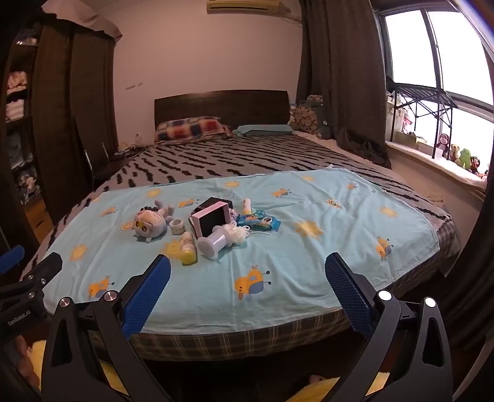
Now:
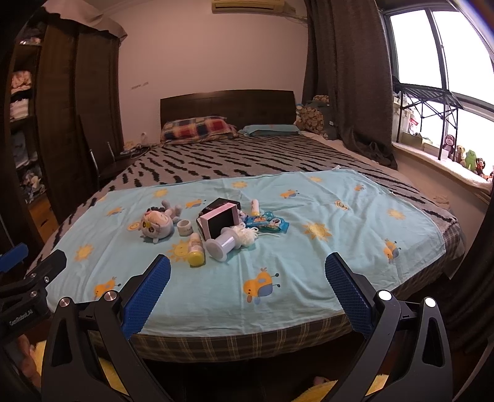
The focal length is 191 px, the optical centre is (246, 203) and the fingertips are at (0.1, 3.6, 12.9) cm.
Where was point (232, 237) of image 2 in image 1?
[224, 236]
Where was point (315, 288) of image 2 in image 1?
[306, 286]
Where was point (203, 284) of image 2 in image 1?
[195, 282]
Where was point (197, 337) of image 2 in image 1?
[189, 334]
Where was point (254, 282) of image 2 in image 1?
[245, 279]
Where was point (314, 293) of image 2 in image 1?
[306, 291]
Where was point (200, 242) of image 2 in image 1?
[192, 240]
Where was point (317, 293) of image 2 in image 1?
[308, 291]
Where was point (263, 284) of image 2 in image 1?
[254, 281]
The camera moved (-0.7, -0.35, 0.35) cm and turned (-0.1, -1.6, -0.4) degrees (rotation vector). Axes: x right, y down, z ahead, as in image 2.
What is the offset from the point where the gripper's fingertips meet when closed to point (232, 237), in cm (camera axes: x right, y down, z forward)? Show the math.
Same point in image 1: (224, 236)
Lens distortion: small
Without the rotation = (224, 236) rotated by (0.1, 1.6, 0.4) degrees = (229, 235)
Parallax in x = 229 − 232 = -3 px, too small to triangulate
Depth ≈ 34.6 cm
Right of the camera = (x − centre x) × depth / focal length = (232 − 246) × 34.6 / 191 = -2.5 cm
Down from the camera = (y − centre y) × depth / focal length = (237 − 203) × 34.6 / 191 = 6.2 cm
Offset = (right, down, depth) − fingertips = (-2.5, 6.2, 34.6) − (0.1, 3.6, 12.9) = (-2.6, 2.6, 21.7) cm
Between the fingers? no
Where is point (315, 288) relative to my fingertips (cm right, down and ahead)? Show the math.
Same point in image 1: (306, 286)
Lens distortion: too large to triangulate
Depth ≈ 27.2 cm
Right of the camera ≈ 11.2 cm
Down from the camera ≈ 13.7 cm
Offset = (right, down, depth) − fingertips = (11.2, 13.7, 27.2) − (0.1, 3.6, 12.9) = (11.1, 10.1, 14.3) cm
Between the fingers? no
